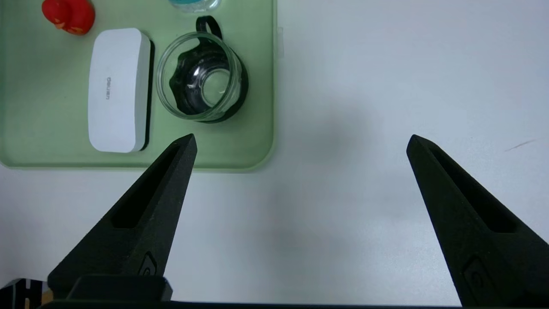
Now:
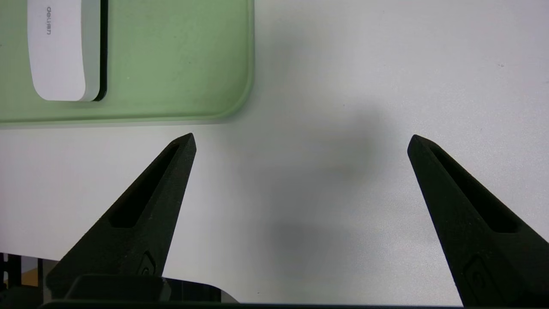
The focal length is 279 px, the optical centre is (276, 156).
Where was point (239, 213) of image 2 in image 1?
[263, 248]
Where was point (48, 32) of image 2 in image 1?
[107, 97]
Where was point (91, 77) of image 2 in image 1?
[139, 133]
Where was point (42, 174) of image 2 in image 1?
[85, 211]
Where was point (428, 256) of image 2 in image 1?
[420, 286]
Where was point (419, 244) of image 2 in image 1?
[413, 276]
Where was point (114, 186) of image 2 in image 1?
hidden
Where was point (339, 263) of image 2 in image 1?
[348, 291]
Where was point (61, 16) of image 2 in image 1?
[118, 85]
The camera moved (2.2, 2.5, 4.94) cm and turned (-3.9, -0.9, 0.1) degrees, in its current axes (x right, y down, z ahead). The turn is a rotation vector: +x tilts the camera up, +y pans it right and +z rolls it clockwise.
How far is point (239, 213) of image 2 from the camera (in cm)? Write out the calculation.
Match in image 1: (263, 248)
Lens distortion: small
Corrected for the turn = (263, 248) rotated by (3.9, 0.9, -0.1) degrees = (268, 227)
Disparity in x = 268 - 239 = 29 px
Pixels from centre = 268 - 276 = -8 px
Depth = (focal length * move right - pixels from centre * move ahead) / disparity = (279 * 2.2 - (-8) * 4.94) / 29 = (613.8 - (-39.52)) / 29 = 653.32 / 29 = 22.5 cm
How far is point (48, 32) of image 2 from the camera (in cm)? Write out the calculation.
Match in image 1: (107, 97)
Lens distortion: small
Corrected for the turn = (107, 97) rotated by (3.9, 0.9, -0.1) degrees = (110, 78)
Disparity in x = 110 - 48 = 62 px
Pixels from centre = 110 - 276 = -166 px
Depth = (focal length * move right - pixels from centre * move ahead) / disparity = (279 * 2.2 - (-166) * 4.94) / 62 = (613.8 - (-820.04)) / 62 = 1433.84 / 62 = 23.1 cm
